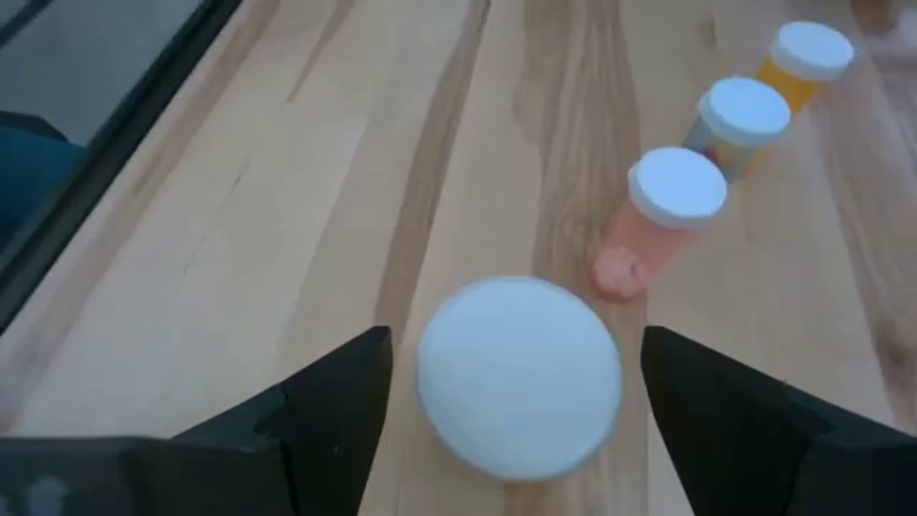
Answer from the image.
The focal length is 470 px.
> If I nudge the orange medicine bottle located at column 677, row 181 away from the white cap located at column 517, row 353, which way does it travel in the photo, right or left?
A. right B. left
A.
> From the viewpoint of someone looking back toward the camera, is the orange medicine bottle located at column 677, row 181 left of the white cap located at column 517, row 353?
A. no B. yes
B.
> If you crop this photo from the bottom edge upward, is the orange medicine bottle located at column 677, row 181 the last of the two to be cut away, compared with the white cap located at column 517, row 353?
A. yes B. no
A.
